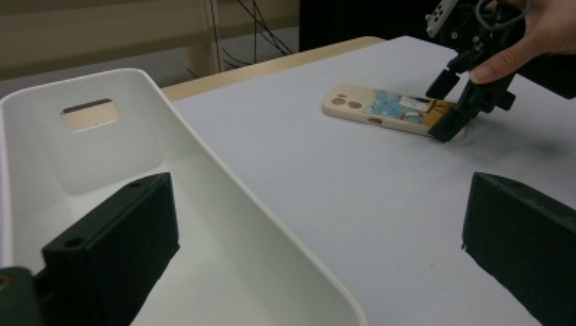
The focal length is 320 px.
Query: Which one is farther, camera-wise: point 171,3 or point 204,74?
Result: point 204,74
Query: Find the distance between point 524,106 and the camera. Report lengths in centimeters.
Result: 42.3
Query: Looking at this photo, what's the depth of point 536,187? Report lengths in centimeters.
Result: 29.6
